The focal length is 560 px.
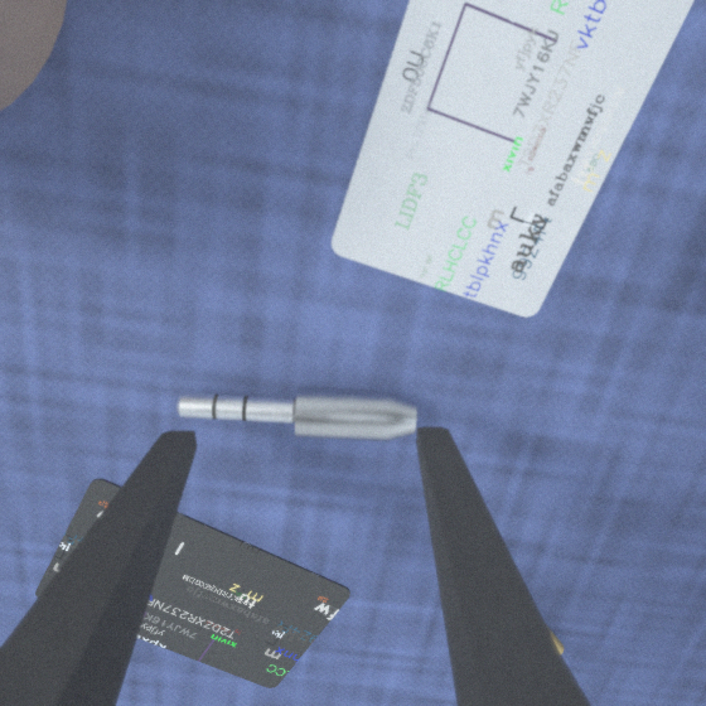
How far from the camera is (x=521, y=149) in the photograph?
0.403 feet

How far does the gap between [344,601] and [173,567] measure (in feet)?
0.179

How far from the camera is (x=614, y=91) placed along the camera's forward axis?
11.8 centimetres

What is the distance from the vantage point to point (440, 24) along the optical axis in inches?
4.45

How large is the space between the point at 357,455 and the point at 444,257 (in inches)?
2.37

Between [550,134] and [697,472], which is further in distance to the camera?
[697,472]

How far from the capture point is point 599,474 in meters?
0.159

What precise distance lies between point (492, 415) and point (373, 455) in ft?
0.113

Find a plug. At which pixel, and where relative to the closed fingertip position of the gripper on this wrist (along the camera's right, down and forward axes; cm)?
[314, 412], offset (0.1, -0.5, 0.7)

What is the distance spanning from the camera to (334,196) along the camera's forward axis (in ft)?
0.418

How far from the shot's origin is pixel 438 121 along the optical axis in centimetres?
12.1

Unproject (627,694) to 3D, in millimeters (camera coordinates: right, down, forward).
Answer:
(97, 121, 198)

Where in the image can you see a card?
[221, 596]

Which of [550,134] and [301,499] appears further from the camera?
[301,499]

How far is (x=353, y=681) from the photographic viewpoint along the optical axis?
194mm

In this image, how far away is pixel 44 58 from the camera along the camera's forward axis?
115 mm

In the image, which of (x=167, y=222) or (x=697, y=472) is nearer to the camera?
(x=167, y=222)

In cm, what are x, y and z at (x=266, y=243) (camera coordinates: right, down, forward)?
(-2.0, -2.6, 13.2)
